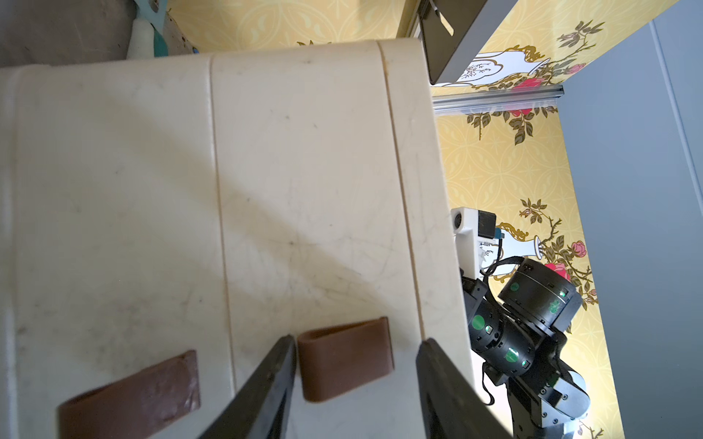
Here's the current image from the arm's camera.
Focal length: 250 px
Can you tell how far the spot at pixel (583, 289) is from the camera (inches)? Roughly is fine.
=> 28 in
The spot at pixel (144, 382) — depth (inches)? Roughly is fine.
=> 3 in
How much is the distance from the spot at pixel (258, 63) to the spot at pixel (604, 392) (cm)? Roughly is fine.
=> 108 cm
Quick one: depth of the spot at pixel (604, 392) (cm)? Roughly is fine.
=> 69 cm
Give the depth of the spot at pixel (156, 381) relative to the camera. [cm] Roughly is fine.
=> 9 cm
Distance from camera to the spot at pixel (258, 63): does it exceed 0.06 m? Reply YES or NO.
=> YES
